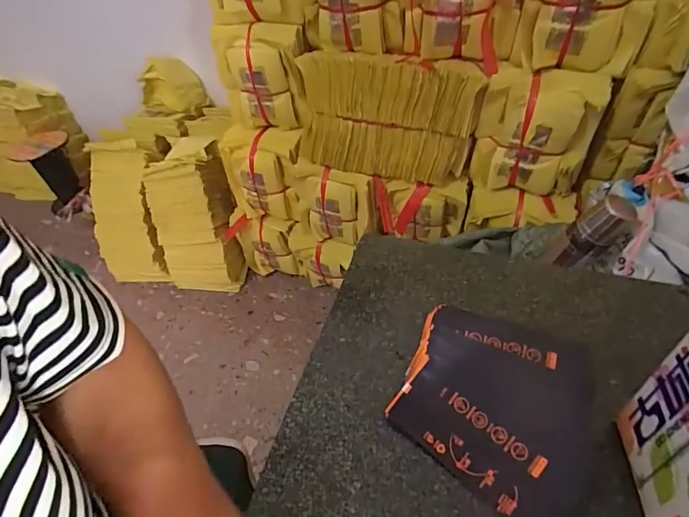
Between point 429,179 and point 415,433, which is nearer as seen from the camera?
point 415,433

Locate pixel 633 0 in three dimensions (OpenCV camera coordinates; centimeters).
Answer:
(51.1, -45.7, 72.1)

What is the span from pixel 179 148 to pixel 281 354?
749mm

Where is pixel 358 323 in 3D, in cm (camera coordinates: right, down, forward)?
(1.3, 6.3, 39.3)

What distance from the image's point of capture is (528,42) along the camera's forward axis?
81.8 centimetres

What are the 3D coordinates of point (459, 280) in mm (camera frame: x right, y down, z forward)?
(120, 23, 425)

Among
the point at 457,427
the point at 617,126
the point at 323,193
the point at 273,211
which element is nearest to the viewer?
the point at 457,427

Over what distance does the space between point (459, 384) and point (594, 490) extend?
0.11 metres

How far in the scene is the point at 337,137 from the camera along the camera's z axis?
1021 millimetres

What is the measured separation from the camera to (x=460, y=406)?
0.999 ft

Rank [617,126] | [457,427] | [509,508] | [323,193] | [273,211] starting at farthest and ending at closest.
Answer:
[273,211] > [323,193] > [617,126] > [457,427] > [509,508]

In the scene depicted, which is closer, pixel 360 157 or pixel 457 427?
pixel 457 427

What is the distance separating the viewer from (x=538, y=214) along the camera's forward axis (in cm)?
93.7

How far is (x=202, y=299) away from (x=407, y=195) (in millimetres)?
826

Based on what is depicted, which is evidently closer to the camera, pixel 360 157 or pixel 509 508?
pixel 509 508

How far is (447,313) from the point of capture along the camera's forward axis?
380mm

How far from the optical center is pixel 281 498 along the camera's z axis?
283mm

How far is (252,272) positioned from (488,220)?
0.90 meters

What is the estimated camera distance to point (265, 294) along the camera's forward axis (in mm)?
1443

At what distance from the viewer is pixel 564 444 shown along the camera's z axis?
298 mm

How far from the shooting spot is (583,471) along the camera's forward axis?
288mm

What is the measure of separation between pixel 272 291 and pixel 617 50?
1.15 m

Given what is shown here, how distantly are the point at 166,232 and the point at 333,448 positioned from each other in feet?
4.09
